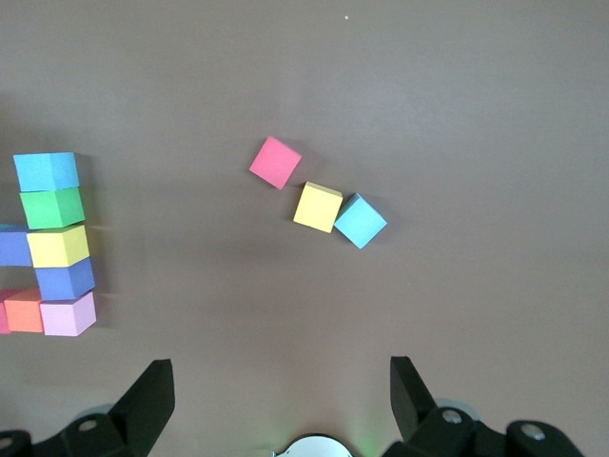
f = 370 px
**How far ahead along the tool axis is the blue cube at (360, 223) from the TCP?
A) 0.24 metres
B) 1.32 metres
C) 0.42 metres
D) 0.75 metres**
C)

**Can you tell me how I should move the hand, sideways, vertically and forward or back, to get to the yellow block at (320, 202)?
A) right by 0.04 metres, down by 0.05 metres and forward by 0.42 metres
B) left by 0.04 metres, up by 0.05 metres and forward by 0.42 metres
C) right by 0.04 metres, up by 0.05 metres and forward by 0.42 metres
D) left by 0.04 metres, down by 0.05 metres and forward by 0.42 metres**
C)

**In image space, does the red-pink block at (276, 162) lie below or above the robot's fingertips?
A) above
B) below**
A)

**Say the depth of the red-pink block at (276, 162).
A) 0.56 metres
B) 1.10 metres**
A)

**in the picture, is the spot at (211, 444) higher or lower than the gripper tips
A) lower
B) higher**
A)

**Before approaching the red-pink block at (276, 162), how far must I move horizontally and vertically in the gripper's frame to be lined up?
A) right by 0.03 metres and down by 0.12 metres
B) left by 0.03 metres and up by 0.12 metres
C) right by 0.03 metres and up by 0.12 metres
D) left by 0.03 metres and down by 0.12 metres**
B)

